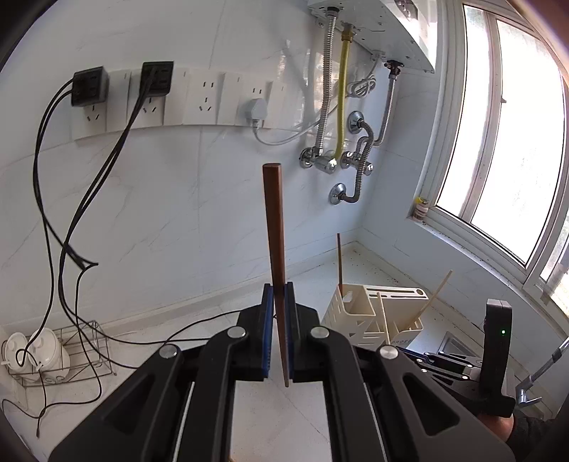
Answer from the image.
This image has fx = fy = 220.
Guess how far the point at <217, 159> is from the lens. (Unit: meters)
0.339 meters
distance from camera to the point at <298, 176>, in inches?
18.7 inches
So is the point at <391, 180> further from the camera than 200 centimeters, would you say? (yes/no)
no
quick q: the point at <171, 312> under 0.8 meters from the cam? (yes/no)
yes
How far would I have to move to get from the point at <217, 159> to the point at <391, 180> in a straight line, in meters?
0.580 meters
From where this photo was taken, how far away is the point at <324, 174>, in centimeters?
52.1 centimeters
